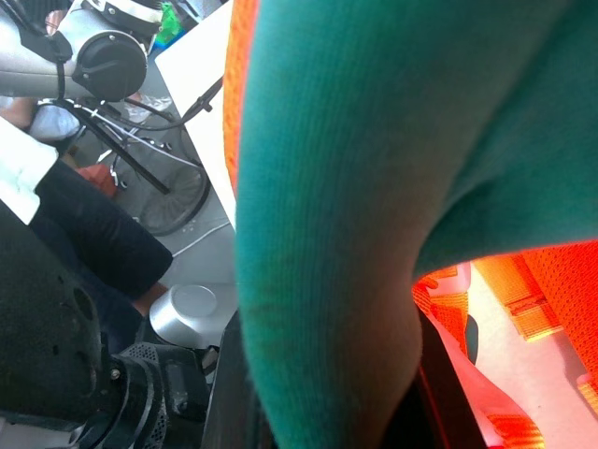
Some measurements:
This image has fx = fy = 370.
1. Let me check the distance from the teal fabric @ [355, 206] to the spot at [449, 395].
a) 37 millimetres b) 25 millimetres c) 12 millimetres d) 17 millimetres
a
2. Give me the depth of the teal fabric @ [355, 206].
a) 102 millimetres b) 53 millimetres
b
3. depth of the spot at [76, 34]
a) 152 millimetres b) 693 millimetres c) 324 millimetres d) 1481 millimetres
c
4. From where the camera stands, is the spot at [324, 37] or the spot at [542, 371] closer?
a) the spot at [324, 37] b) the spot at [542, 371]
a
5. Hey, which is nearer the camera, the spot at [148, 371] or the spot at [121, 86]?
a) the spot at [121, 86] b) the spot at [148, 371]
b
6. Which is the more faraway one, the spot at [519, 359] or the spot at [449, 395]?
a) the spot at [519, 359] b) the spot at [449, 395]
a
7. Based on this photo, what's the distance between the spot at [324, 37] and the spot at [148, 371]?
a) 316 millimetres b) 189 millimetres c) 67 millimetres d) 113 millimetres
a
